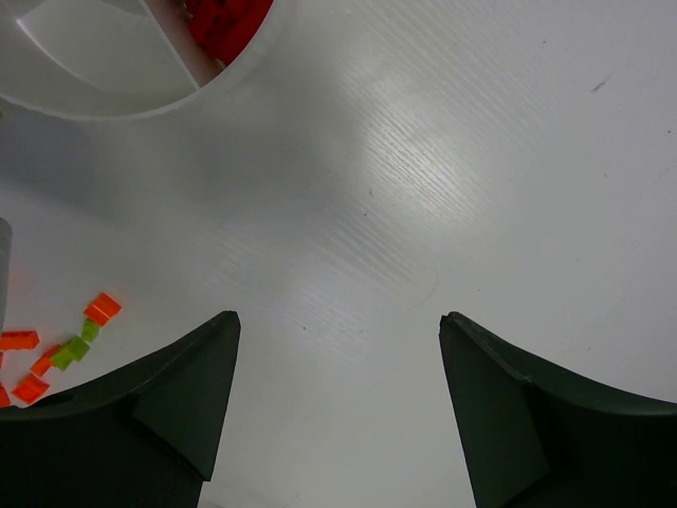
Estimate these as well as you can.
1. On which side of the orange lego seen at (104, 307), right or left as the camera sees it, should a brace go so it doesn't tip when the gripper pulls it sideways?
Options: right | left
right
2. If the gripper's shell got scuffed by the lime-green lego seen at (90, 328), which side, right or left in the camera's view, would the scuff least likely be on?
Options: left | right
right
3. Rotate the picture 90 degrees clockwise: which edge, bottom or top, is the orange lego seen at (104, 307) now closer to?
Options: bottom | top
top
